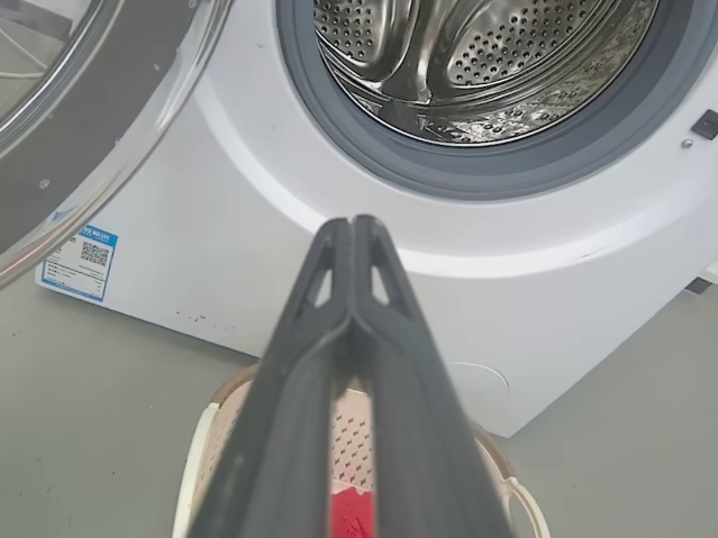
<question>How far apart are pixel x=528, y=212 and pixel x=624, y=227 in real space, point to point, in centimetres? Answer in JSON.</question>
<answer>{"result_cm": 9.1}</answer>
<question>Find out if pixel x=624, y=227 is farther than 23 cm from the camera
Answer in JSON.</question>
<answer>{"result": true}</answer>
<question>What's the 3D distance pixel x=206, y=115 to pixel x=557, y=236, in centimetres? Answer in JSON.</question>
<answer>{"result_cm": 34.8}</answer>
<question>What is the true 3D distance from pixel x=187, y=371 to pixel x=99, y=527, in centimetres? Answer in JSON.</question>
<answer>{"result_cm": 18.1}</answer>
